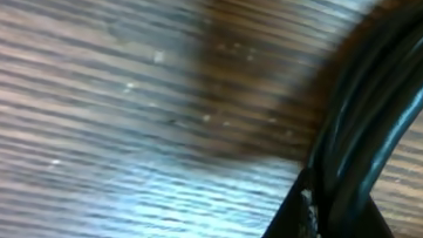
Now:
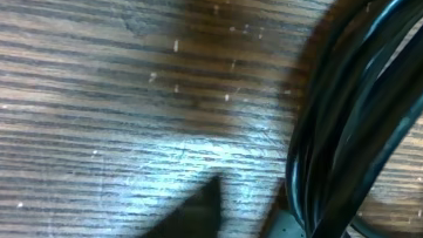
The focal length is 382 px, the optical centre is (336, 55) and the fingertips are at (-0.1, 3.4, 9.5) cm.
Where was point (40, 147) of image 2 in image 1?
out of view
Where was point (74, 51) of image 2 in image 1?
[49, 50]
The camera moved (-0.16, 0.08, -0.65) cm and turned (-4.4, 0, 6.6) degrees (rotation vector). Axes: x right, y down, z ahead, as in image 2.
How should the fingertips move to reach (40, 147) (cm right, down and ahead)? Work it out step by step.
In image 1: out of view, so can't triangulate
Depth ≈ 10.1 cm
Right of the camera = (x - centre x) × depth / focal length = (40 - 336) × 10.1 / 382 = -7.8 cm
Down from the camera = (y - centre y) × depth / focal length = (147 - 55) × 10.1 / 382 = 2.4 cm
From the fingertips = (right, down, depth) - fingertips = (-7.8, 2.4, 10.1) - (-0.1, 3.4, 9.5) = (-7.7, -1.0, 0.6) cm
Between the fingers? no
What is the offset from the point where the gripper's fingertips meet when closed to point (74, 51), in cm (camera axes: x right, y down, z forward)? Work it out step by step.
In image 1: (49, 50)
Lens distortion: small
Corrected for the turn = (49, 50) rotated by (4.4, 0, -6.6) degrees = (48, 54)
Disparity in x = 48 - 74 = -26 px
Pixels from centre = 48 - 336 = -288 px
Depth = (focal length × move right - pixels from centre × move ahead) / disparity = (382 × (-0.16) - (-288) × (-0.65)) / (-26) = (-61.12 - 187.2) / (-26) = -248.32 / (-26) = 9.6 cm
Right of the camera = (x - centre x) × depth / focal length = (74 - 336) × 9.6 / 382 = -6.6 cm
Down from the camera = (y - centre y) × depth / focal length = (51 - 55) × 9.6 / 382 = -0.1 cm
From the fingertips = (right, down, depth) - fingertips = (-6.6, -0.1, 9.6) - (-0.1, 3.4, 9.5) = (-6.5, -3.5, 0.1) cm
Between the fingers? no
